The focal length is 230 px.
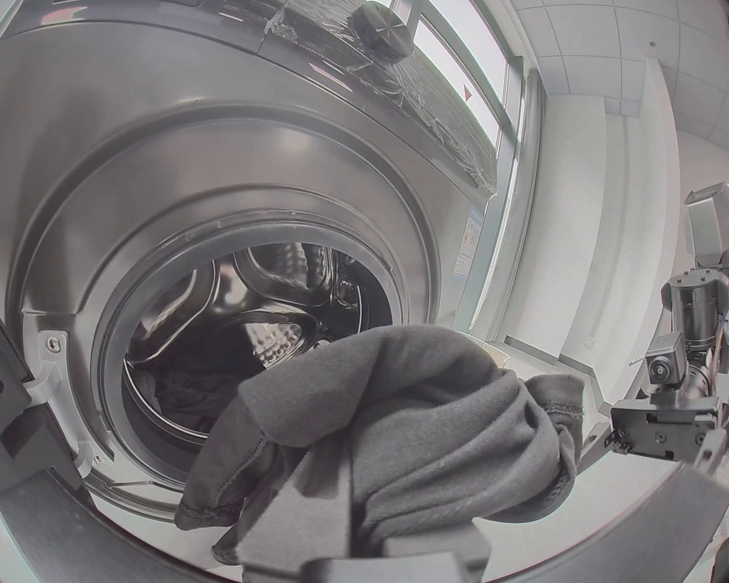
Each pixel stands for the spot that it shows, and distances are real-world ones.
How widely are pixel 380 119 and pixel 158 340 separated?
0.48 m

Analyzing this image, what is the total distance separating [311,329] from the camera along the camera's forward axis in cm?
56.4

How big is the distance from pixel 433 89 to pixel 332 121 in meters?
0.13

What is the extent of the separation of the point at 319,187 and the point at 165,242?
0.357ft

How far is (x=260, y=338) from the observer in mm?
469

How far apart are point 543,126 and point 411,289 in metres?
2.77

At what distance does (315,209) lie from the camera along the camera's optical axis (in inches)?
6.44

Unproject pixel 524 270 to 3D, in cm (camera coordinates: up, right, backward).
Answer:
(19.5, 155.0, -195.7)

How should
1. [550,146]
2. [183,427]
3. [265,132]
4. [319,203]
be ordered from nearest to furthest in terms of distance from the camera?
[265,132] → [319,203] → [183,427] → [550,146]

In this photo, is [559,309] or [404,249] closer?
[404,249]

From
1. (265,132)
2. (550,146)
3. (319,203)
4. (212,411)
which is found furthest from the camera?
(550,146)

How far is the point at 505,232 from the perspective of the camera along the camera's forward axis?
5.986ft

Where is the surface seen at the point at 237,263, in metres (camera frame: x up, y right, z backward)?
(0.050, -0.228, -0.378)

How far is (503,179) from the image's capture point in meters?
1.70

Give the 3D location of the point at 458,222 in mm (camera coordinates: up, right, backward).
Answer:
(92, 126, -289)

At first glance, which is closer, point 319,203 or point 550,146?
point 319,203

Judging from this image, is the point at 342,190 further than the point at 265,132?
Yes

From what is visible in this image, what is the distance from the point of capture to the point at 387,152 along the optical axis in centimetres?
17.7

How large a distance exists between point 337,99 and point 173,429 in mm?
361

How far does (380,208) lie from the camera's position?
0.660ft

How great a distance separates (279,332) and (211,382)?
0.633 ft

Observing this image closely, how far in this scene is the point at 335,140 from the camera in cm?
14.7

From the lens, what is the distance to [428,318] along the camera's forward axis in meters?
0.32
